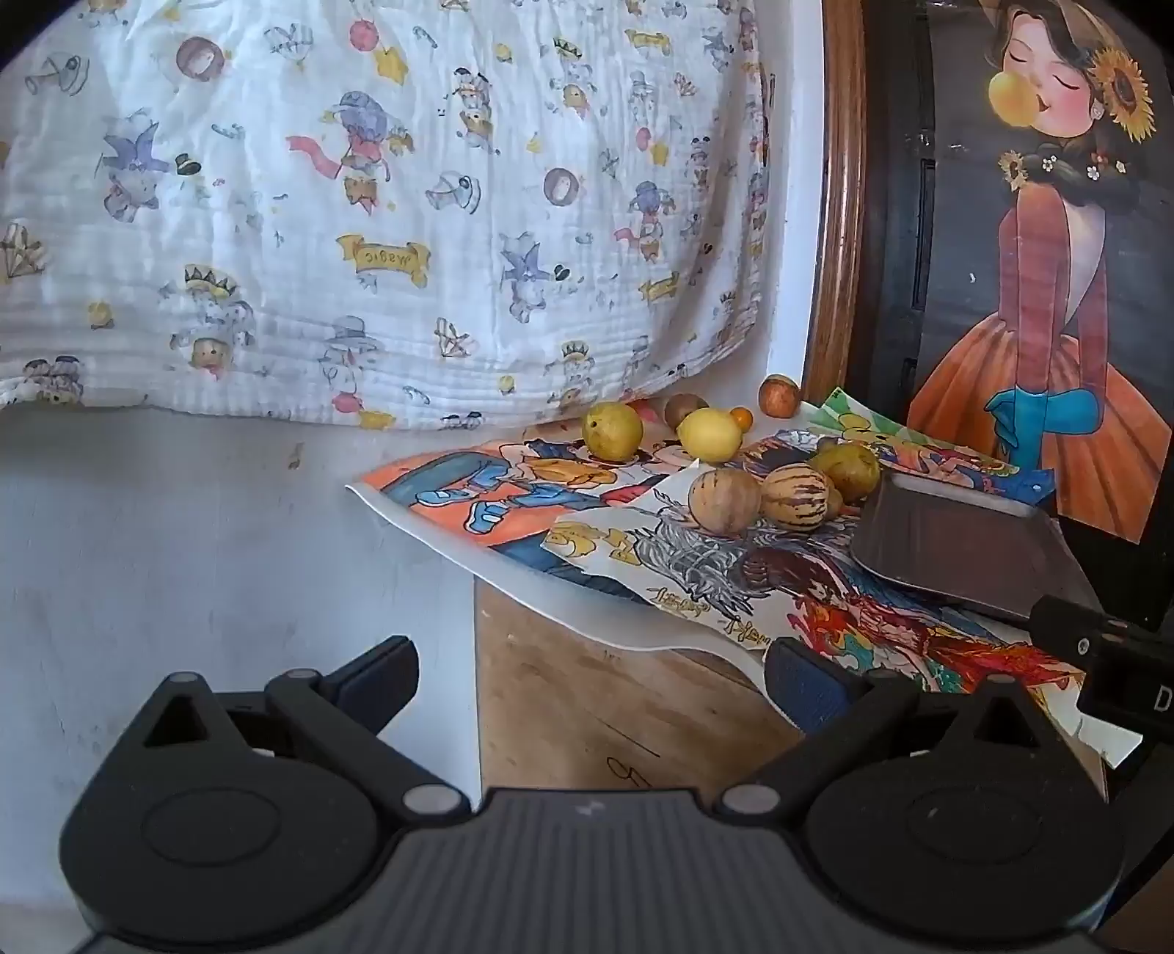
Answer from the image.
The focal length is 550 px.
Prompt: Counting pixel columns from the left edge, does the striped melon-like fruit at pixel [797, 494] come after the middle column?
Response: yes

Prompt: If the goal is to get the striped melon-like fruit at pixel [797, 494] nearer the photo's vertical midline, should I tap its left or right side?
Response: right

